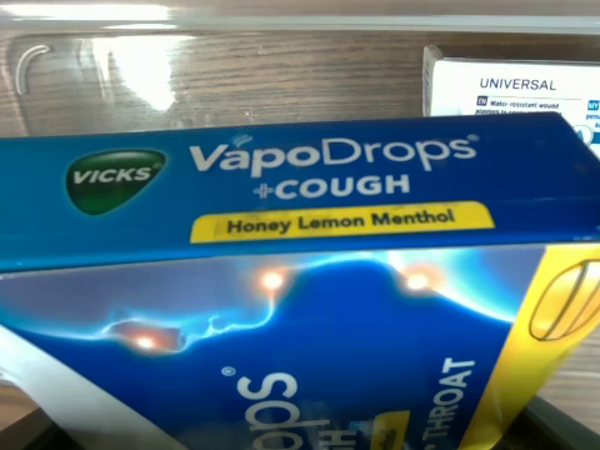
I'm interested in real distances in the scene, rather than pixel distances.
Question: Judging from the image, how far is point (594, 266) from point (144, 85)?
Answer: 20.0 cm

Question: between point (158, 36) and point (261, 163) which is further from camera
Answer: point (158, 36)

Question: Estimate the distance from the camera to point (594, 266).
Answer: 4.3 cm

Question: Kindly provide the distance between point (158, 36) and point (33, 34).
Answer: 6.3 cm

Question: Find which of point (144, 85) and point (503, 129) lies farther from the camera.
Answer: point (144, 85)

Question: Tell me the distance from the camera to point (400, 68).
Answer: 17.4 cm

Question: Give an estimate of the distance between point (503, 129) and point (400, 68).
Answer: 13.2 cm

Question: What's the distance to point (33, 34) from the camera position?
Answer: 19.3 cm

